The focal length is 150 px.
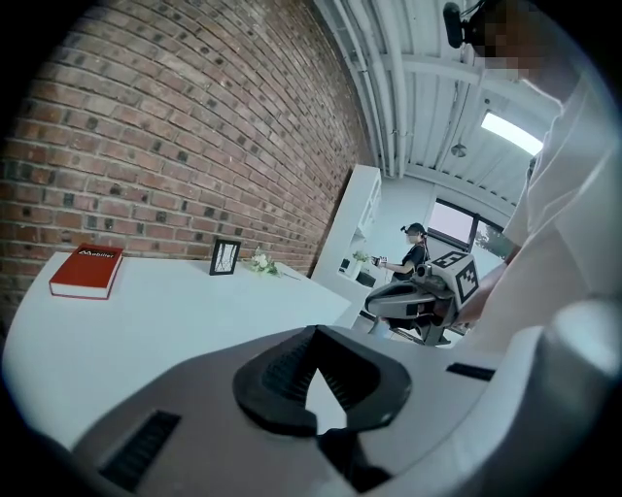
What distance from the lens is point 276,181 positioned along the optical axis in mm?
797

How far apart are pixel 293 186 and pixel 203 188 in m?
0.560

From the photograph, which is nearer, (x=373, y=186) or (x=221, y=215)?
(x=221, y=215)

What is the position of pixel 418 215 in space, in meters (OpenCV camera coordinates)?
(1.804, -0.603, 2.186)

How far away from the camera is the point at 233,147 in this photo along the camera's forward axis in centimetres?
51.8

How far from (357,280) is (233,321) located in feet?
4.250

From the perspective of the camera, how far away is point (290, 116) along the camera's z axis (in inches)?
25.80

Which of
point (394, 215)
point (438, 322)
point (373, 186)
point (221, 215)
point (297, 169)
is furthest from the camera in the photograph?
point (394, 215)

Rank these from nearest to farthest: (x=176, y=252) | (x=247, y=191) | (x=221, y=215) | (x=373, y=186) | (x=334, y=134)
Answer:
(x=176, y=252) < (x=221, y=215) < (x=247, y=191) < (x=334, y=134) < (x=373, y=186)

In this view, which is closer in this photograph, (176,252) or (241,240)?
(176,252)

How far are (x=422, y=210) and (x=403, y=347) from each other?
9.459ft

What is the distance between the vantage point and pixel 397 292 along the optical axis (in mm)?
235

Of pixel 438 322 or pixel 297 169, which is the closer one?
pixel 438 322

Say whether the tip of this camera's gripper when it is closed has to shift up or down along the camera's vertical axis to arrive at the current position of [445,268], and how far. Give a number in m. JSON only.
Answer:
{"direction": "up", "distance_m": 0.025}

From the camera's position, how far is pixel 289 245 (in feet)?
3.728

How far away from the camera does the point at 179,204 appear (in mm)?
438

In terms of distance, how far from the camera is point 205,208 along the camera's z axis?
535 mm

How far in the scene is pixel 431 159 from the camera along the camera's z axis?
1.805 meters

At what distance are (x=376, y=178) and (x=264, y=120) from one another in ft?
3.876

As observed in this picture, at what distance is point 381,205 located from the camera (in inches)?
96.72

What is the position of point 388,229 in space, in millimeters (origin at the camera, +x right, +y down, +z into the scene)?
(1300, -371, 2384)

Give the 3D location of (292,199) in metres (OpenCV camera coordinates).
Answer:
(-0.147, -0.353, 0.968)

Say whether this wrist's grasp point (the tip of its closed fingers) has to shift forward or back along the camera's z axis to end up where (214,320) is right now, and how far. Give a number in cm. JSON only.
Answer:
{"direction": "forward", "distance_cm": 21.7}

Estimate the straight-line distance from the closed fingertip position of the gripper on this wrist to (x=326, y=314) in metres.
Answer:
0.548

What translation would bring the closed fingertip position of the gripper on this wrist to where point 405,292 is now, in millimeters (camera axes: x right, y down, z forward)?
(156, 21, 121)

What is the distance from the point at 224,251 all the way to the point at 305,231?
0.796m

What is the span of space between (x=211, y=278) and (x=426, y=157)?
309.3 cm
